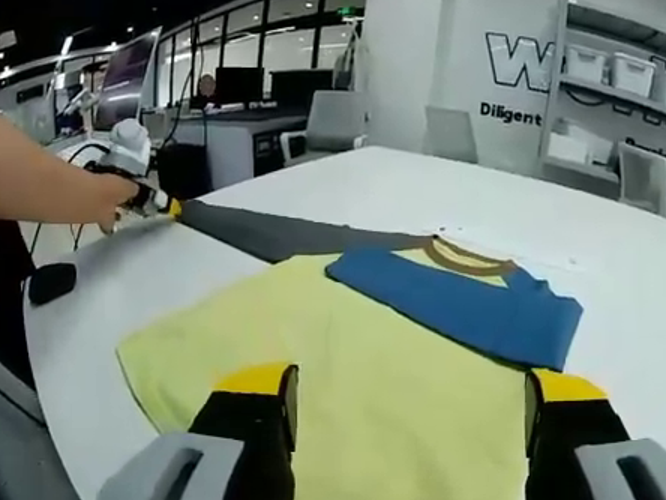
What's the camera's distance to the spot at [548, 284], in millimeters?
336 mm from the camera.
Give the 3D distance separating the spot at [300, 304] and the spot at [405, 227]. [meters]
About 0.253 m apart.
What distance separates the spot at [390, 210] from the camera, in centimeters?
Roughly 57.3 cm.
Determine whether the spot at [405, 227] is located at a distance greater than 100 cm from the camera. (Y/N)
N.
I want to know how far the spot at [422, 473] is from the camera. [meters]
Maybe 0.162 m.
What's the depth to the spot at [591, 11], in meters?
Roughly 1.011 m.
